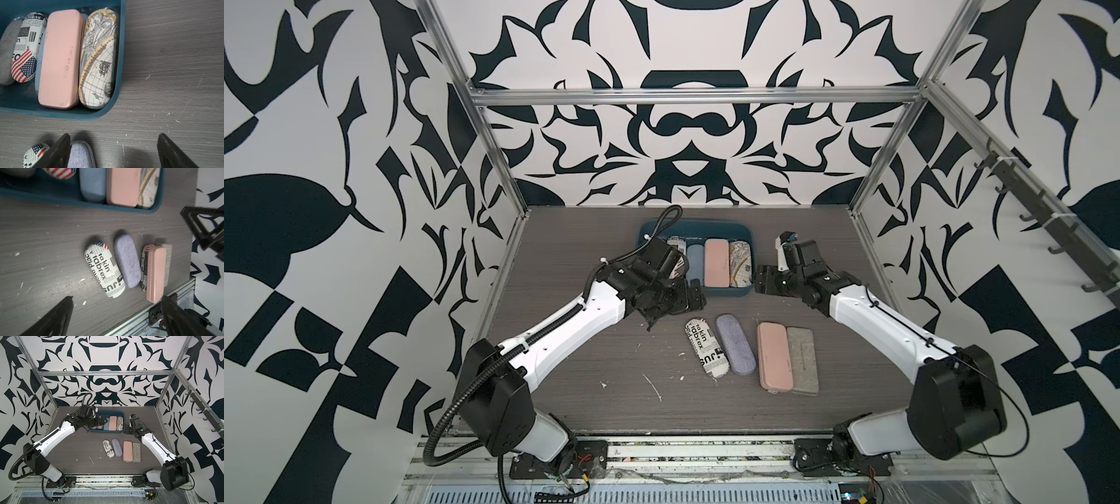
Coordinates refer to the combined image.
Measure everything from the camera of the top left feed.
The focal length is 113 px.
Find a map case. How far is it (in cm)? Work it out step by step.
Position in the image: (100, 59)
Edges: (93, 109), (104, 8)
Apparent size = √((104 - 93)² + (109 - 8)²) = 102 px
True size ≈ 15.8 cm
Depth = focal length · true size / apparent size = 113 · 15.8 / 102 = 17.5 cm
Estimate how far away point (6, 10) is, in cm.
29.2
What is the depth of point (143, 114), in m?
0.216
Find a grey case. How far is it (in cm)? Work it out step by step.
Position in the image: (4, 56)
Edges: (1, 84), (9, 23)
Apparent size = √((9 - 1)² + (84 - 23)²) = 62 px
True size ≈ 14.6 cm
Depth = focal length · true size / apparent size = 113 · 14.6 / 62 = 26.6 cm
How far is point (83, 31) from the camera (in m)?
0.209
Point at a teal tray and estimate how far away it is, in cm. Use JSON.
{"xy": [122, 25], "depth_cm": 18.1}
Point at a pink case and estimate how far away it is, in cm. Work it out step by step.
Position in the image: (62, 59)
Edges: (55, 108), (63, 10)
Apparent size = √((63 - 55)² + (108 - 10)²) = 98 px
True size ≈ 16.5 cm
Depth = focal length · true size / apparent size = 113 · 16.5 / 98 = 19.0 cm
